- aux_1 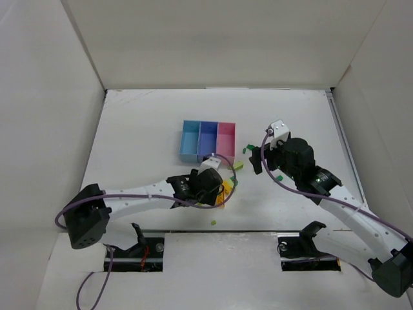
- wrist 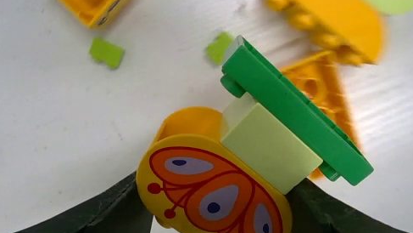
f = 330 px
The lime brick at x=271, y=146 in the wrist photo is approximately 1.8 centimetres in width.
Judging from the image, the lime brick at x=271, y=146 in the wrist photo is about 3.7 centimetres long.
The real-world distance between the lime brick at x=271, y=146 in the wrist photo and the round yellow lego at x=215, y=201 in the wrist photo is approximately 2.7 centimetres.
